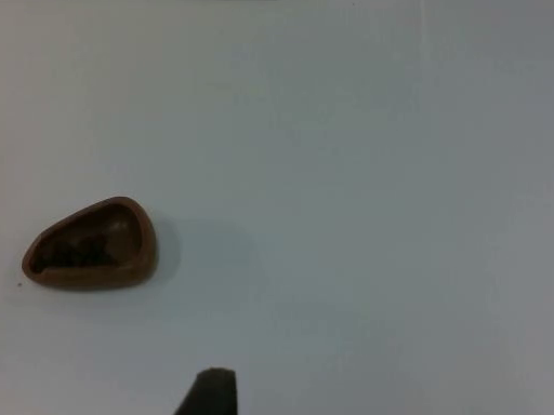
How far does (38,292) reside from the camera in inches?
18.63

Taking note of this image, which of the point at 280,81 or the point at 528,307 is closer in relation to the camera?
the point at 528,307

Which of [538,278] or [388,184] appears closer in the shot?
[538,278]

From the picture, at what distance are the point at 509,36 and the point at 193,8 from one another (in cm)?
32.7

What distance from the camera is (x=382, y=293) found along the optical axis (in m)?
0.465

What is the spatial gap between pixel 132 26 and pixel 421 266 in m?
0.411

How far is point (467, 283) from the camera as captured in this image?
0.468 m

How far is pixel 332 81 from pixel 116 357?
0.333 metres

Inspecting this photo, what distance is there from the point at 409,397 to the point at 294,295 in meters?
0.105

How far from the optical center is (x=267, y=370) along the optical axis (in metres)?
0.426

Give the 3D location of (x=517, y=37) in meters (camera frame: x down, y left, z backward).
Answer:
(-0.168, -0.237, -0.669)

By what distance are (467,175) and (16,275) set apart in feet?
1.178

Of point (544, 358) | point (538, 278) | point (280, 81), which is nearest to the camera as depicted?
point (544, 358)

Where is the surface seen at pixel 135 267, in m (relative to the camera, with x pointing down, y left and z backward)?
(0.042, 0.099, -0.460)

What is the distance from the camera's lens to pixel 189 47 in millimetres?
674

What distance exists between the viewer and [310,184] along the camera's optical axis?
21.22 inches

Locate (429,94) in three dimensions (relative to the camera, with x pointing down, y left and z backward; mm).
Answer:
(-103, -139, -612)

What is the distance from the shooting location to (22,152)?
1.880 ft

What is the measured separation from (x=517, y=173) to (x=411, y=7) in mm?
255

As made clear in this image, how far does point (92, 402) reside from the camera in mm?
414

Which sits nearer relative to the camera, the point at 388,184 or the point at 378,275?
the point at 378,275

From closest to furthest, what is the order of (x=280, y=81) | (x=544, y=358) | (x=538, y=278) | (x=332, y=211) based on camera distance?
(x=544, y=358)
(x=538, y=278)
(x=332, y=211)
(x=280, y=81)

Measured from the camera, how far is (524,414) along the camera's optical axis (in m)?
0.402
